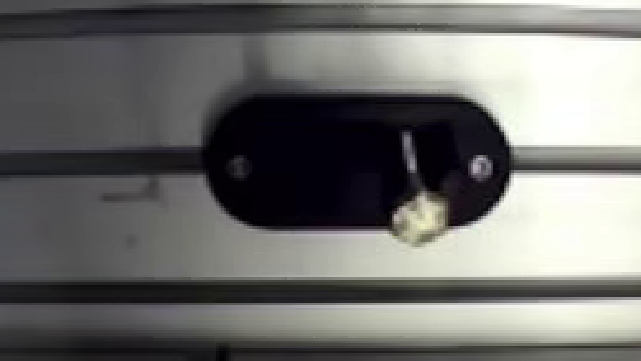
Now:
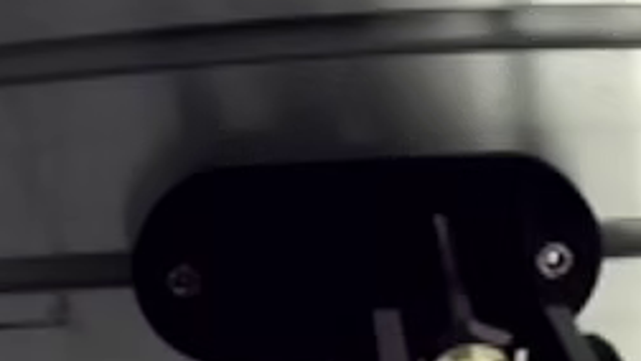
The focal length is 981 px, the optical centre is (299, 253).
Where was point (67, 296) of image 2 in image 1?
[156, 177]
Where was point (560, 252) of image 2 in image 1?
[484, 163]
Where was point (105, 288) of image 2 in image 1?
[184, 173]
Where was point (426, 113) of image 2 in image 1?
[400, 69]
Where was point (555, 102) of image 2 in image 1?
[486, 66]
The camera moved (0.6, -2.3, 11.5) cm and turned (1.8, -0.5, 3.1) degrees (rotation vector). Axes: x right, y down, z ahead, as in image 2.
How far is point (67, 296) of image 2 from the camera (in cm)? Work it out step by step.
Match in image 1: (156, 177)
Lens distortion: small
With the camera's turn undone = (156, 177) rotated by (-1.8, 0.5, -3.1) degrees = (162, 216)
Parallax in x = 162 - 67 = 95 px
Pixels from centre = 162 - 299 = -137 px
Depth = (focal length · move right - pixels from centre · move ahead) / parallax = (981 · 0.6 - (-137) · 11.5) / 95 = (588.6 - (-1575.5)) / 95 = 2164.1 / 95 = 22.8 cm
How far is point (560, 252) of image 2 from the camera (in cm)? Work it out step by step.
Match in image 1: (484, 163)
Lens distortion: too large to triangulate
Depth ≈ 21.0 cm
